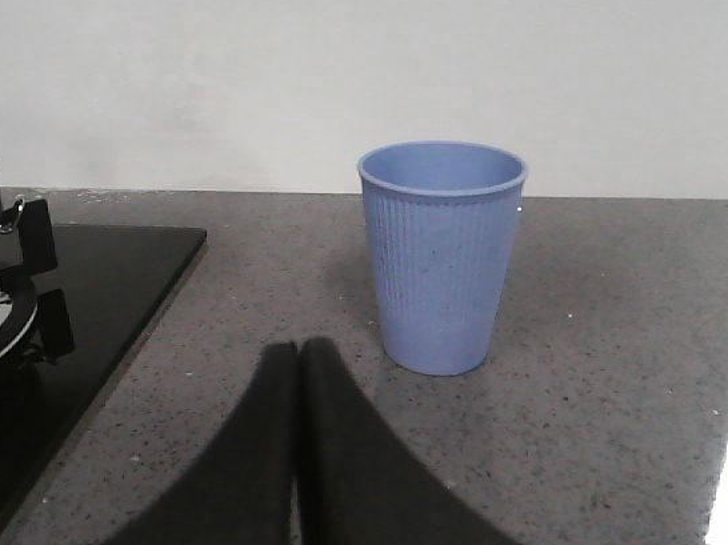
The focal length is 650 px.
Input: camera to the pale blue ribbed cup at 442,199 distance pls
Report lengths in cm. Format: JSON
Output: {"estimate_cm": 28.4}
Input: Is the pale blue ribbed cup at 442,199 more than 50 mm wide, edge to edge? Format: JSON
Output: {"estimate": true}
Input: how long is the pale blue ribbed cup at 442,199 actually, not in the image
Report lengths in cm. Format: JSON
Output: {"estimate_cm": 12.3}
